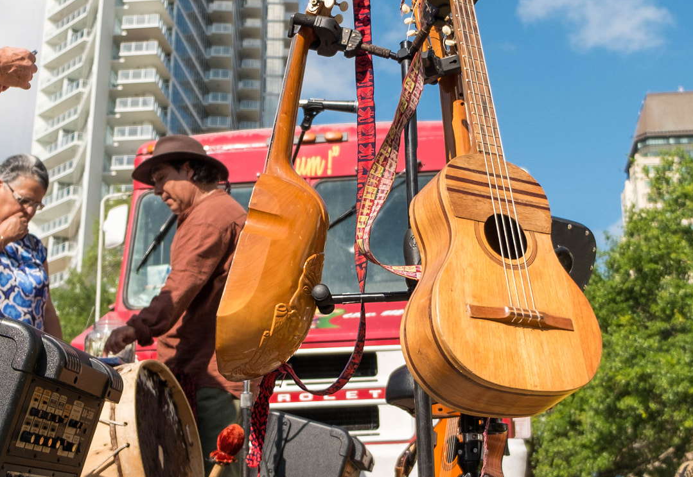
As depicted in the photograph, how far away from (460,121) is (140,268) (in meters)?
4.67

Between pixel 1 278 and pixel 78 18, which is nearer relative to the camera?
pixel 1 278

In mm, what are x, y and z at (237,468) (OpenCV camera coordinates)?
(-551, 1165, 4367)

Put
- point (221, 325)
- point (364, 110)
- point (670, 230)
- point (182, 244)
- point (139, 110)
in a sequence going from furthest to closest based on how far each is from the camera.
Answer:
1. point (139, 110)
2. point (670, 230)
3. point (182, 244)
4. point (364, 110)
5. point (221, 325)

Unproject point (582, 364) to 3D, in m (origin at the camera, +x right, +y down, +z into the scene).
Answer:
(0.59, 0.31, 2.16)

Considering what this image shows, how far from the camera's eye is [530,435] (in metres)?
5.87

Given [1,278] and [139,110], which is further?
[139,110]

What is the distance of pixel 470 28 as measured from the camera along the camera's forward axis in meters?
2.97

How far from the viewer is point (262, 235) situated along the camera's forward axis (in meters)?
2.73

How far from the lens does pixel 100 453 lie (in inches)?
128

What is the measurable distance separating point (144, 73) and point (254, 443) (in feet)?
207

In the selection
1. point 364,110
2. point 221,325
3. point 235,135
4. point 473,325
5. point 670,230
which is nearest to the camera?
point 473,325

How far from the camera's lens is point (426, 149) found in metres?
6.78

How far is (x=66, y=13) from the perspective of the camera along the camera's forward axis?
7024 cm

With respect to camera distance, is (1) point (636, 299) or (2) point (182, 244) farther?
(1) point (636, 299)

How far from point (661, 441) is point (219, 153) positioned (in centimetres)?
1633

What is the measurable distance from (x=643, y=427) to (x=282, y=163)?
1883 centimetres

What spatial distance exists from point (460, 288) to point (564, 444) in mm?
20580

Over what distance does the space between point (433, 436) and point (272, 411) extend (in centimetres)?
266

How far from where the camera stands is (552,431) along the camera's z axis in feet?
72.6

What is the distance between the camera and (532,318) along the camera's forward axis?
2167 mm

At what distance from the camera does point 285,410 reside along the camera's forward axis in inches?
252

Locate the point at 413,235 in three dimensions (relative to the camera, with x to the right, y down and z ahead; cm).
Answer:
(20, -1, 261)
